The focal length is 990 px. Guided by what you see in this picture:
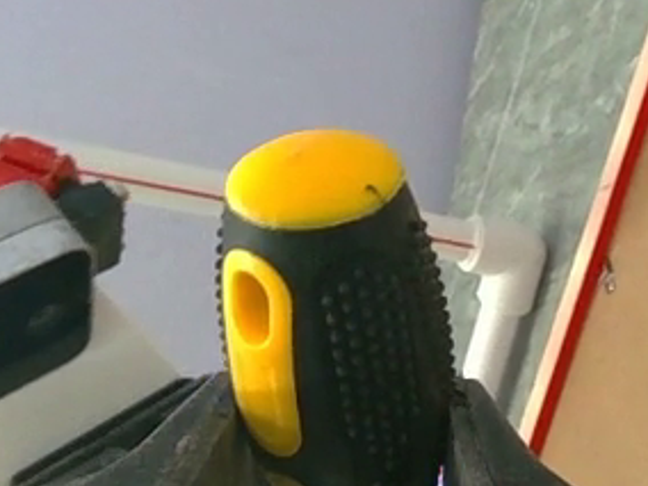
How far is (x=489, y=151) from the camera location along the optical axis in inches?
27.95

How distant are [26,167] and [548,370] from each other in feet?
1.174

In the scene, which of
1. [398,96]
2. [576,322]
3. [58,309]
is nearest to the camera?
[58,309]

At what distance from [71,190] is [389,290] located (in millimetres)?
117

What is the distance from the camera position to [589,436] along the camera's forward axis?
0.480 meters

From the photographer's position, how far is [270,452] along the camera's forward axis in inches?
5.10

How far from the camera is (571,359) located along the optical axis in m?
0.510

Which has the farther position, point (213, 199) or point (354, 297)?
point (213, 199)

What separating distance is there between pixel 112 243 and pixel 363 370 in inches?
4.49

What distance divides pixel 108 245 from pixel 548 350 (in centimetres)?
34.5

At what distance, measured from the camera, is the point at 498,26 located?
0.741m

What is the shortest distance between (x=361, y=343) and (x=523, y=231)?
1.543ft

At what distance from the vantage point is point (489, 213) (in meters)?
0.686

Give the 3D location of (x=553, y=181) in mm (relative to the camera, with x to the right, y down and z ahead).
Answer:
(140, -37, 595)

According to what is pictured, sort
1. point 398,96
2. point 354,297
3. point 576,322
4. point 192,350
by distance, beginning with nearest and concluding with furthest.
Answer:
point 354,297
point 576,322
point 192,350
point 398,96

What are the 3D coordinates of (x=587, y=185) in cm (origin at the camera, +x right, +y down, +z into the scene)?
(14.9, -3.2, 55.0)

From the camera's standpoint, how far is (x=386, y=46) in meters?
0.797

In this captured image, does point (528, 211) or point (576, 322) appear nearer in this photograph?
point (576, 322)

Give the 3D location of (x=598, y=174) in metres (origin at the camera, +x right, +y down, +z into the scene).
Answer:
(0.153, -0.038, 0.540)

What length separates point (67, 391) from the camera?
23.2cm

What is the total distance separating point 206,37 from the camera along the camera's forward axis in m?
0.765

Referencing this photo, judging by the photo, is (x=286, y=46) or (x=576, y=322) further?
(x=286, y=46)
